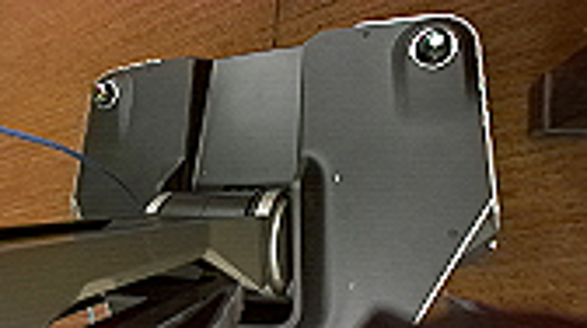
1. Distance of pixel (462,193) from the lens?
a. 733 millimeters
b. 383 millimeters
b. 383 millimeters
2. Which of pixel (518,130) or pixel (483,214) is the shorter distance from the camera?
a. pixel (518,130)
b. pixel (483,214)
b. pixel (483,214)
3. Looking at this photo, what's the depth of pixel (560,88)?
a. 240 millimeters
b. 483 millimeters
b. 483 millimeters
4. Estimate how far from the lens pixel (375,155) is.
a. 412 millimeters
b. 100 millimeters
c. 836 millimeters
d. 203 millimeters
a. 412 millimeters
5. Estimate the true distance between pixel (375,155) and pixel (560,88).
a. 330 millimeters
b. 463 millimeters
a. 330 millimeters
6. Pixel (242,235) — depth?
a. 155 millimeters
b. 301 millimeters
b. 301 millimeters
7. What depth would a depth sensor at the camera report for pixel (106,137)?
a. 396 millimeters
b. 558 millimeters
b. 558 millimeters
